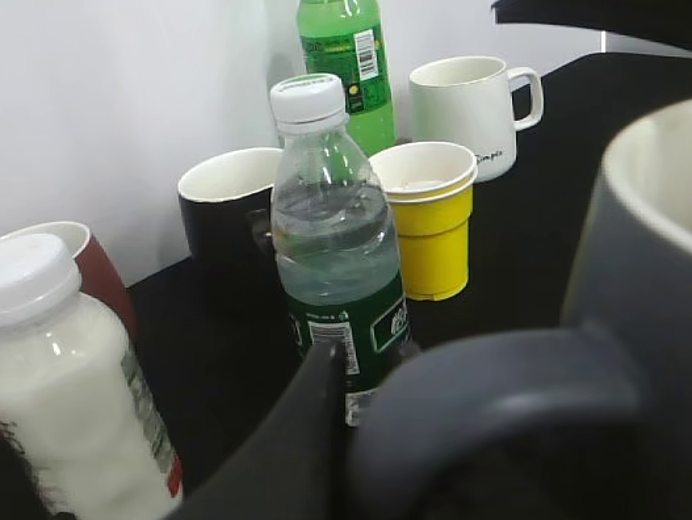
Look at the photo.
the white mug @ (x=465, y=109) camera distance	52.4 cm
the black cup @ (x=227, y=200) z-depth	39.2 cm
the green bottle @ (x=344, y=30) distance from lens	44.7 cm
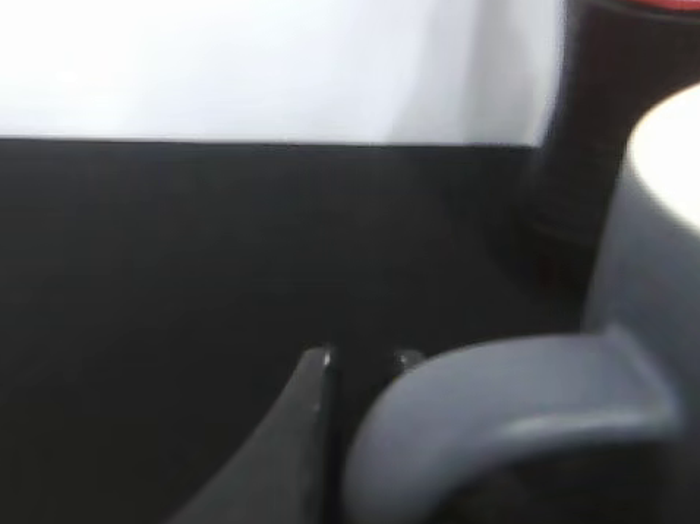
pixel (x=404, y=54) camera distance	32.3 cm
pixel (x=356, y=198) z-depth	31.1 cm
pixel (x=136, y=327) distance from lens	24.9 cm
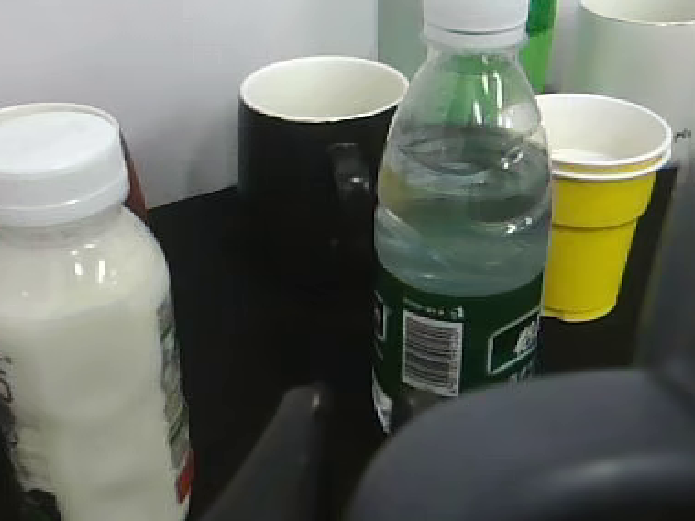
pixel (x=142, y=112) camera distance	47.1 cm
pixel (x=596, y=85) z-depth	53.9 cm
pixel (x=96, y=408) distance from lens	25.4 cm
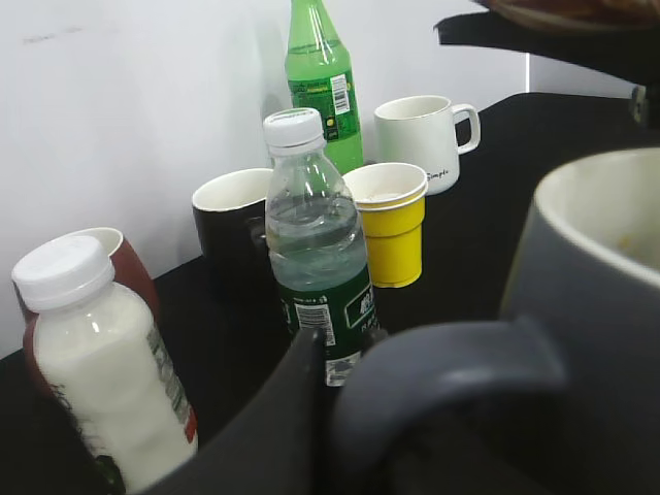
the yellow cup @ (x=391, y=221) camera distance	37.8 cm
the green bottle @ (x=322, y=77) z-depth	45.4 cm
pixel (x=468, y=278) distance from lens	40.3 cm
